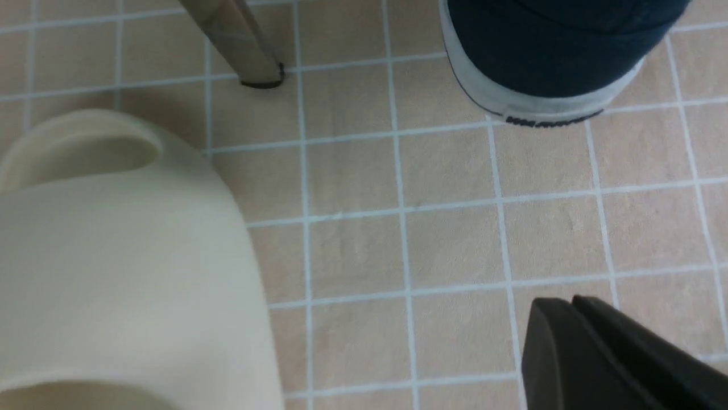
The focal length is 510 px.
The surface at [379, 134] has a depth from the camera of 0.283 m.
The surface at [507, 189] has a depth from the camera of 0.273 m.
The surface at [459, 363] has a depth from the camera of 0.254 m.
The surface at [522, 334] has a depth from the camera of 0.256 m.
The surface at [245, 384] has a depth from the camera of 0.211 m.
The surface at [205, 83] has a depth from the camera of 0.292 m.
